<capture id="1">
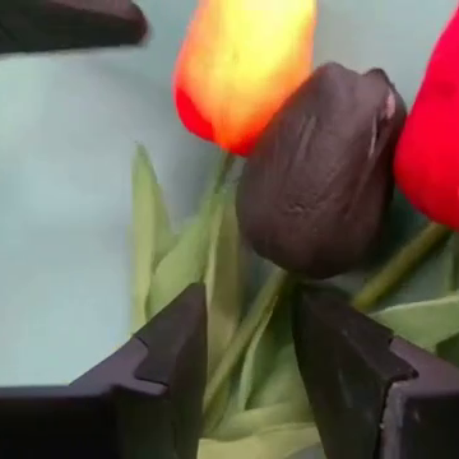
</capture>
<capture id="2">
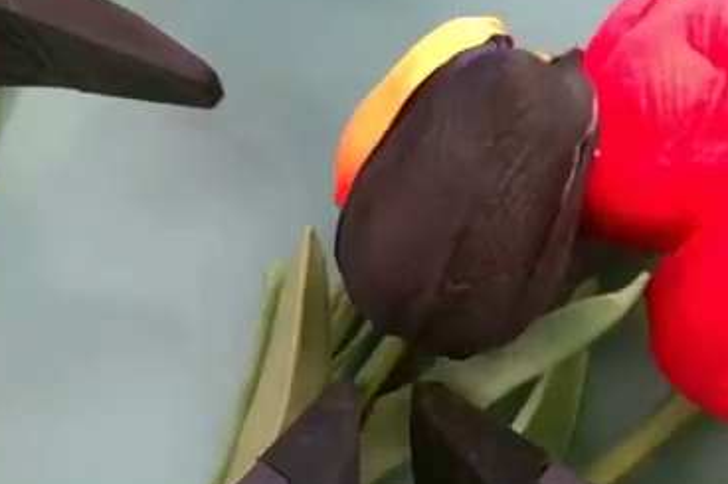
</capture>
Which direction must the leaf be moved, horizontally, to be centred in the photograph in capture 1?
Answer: Right
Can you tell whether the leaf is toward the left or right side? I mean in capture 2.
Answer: Right
